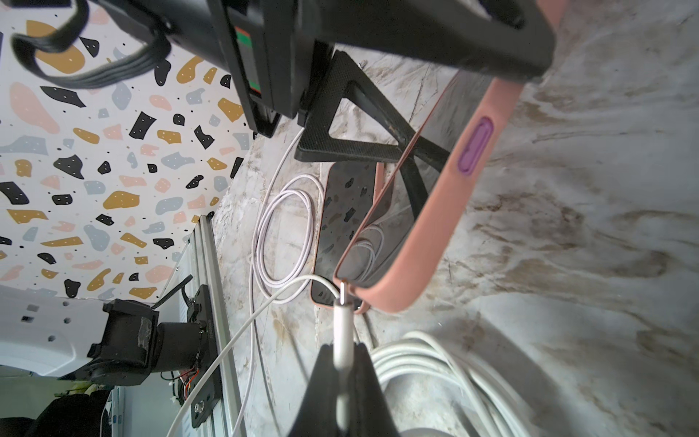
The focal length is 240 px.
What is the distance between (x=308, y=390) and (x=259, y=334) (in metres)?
0.272

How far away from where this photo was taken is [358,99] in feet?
0.524

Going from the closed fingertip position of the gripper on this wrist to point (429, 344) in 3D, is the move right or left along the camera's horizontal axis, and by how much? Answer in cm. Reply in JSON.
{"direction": "right", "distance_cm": 4.9}

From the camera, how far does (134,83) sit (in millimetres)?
443

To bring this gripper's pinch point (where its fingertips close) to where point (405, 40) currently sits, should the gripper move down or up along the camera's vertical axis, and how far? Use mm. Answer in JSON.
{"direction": "up", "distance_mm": 93}

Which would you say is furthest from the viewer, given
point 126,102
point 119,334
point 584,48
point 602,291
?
point 126,102

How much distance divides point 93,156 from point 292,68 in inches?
23.73

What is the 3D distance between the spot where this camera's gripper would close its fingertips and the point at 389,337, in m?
0.109

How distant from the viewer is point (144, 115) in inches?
18.56

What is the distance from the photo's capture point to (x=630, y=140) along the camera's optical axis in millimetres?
131

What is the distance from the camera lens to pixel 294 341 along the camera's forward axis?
0.862 ft

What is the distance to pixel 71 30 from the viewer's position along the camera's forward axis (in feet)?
0.344

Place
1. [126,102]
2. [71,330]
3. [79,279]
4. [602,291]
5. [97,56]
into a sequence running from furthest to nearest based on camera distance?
[79,279] → [126,102] → [97,56] → [71,330] → [602,291]

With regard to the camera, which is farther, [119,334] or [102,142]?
[102,142]

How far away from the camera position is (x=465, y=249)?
0.565 ft

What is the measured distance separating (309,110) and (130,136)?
52.4 cm

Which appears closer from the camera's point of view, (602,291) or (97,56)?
(602,291)

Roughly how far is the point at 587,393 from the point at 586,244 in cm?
6.8

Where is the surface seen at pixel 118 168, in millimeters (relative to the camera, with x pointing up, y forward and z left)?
(90, 491, 453)

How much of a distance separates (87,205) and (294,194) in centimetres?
47.6

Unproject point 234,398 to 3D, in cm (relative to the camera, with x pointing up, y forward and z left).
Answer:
(-21.4, 30.9, 13.9)

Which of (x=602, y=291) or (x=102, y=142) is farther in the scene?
(x=102, y=142)

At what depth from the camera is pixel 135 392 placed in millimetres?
564

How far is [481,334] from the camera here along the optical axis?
152 mm

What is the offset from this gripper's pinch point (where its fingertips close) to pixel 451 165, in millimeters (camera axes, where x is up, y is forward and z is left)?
(64, -24, -30)

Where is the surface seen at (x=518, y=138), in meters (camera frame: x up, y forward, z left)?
(0.050, 0.169, -0.121)

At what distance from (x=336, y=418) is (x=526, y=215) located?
154 mm
